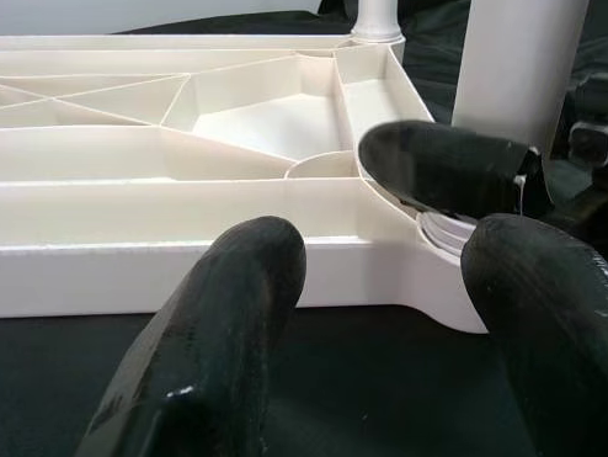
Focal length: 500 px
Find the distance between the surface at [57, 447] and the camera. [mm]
Depth: 162 millimeters.
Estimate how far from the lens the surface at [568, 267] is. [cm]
I'd estimate 6.8 centimeters.
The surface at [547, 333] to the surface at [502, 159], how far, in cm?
I'd say 7.7 centimeters.
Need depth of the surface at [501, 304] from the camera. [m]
Roughly 0.081 meters from the viewpoint.
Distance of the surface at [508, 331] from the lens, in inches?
I'd say 3.1 inches.
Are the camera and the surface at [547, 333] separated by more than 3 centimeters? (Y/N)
Y
